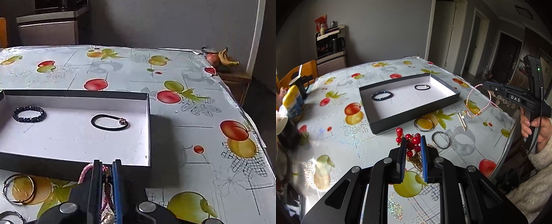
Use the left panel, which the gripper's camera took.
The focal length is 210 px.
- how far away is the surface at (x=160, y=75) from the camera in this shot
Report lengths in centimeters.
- 53.5 cm
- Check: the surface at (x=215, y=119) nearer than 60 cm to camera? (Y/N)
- Y
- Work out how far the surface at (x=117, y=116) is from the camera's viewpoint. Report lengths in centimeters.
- 37.8 cm
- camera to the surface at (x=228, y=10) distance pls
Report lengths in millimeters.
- 1343 mm
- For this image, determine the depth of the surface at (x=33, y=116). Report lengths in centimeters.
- 36.3 cm
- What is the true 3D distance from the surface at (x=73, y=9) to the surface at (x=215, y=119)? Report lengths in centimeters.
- 114.0 cm
